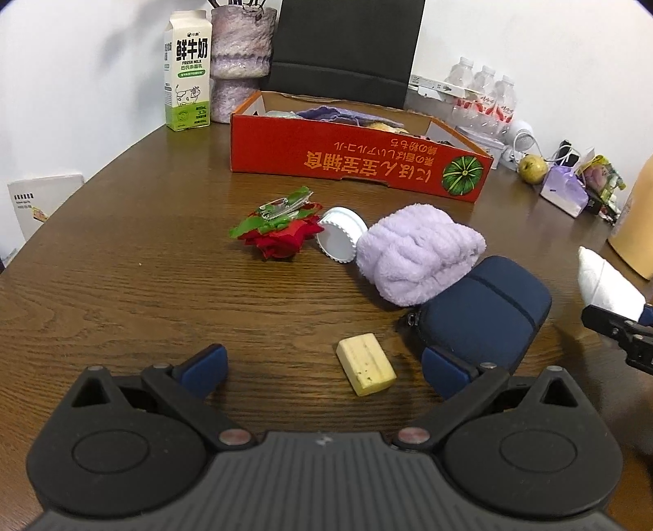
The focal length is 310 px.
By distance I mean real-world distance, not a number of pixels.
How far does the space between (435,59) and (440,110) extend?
0.501 feet

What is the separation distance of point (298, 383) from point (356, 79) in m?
0.519

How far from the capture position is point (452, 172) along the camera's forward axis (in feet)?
1.134

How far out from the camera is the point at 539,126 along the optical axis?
618 millimetres

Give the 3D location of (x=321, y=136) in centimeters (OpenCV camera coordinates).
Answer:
(-0.6, -14.0, 31.1)

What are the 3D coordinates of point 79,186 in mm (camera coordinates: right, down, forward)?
(-719, -237, 652)

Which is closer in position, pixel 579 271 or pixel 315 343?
pixel 315 343

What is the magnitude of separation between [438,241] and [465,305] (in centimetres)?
4.4

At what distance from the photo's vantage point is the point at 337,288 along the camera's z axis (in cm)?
20.8

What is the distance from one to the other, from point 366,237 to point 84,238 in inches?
9.63

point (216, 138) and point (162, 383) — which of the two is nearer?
point (162, 383)

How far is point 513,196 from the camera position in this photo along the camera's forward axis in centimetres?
45.8

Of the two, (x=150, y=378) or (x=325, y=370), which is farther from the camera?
(x=325, y=370)

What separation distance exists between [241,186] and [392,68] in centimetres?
37.6

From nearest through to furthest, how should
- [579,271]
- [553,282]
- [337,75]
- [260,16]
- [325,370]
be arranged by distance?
[325,370], [579,271], [553,282], [260,16], [337,75]

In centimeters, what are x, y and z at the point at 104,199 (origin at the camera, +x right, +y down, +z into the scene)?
(-24.3, -7.5, 26.4)

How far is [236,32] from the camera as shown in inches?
15.56

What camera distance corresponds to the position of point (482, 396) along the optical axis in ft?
0.241

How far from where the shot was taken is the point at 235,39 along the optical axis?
0.404m

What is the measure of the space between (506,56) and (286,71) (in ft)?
1.749

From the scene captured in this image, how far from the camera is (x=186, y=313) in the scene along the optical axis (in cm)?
17.2

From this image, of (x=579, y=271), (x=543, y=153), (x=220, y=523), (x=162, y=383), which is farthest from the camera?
(x=543, y=153)

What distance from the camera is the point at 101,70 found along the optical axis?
0.472m
